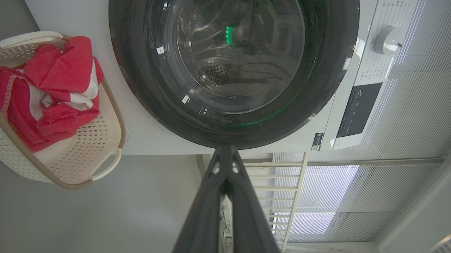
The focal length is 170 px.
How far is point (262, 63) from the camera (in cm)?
41.3
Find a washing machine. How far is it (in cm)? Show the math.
Position in the image: (255, 74)
Opposite edges: (124, 77), (387, 77)
Size in the image = 387 - 124 = 263 px
True size ~ 63.8 cm
Depth = focal length * true size / size in the image = 170 * 63.8 / 263 = 41.2 cm
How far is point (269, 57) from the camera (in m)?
0.402
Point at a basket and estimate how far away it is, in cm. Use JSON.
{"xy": [63, 165], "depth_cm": 41.5}
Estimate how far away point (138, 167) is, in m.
0.815
